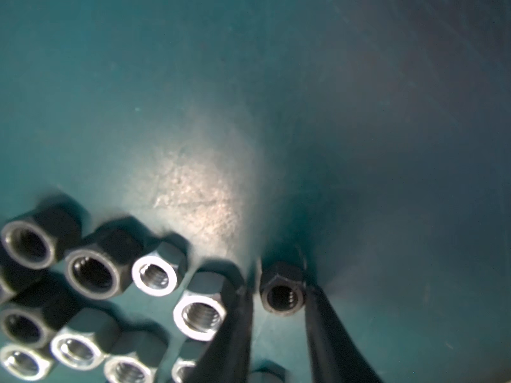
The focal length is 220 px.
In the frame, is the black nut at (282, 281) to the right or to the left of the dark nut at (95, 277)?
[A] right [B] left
[A]
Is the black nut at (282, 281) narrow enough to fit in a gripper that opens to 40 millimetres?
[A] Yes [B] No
[A]
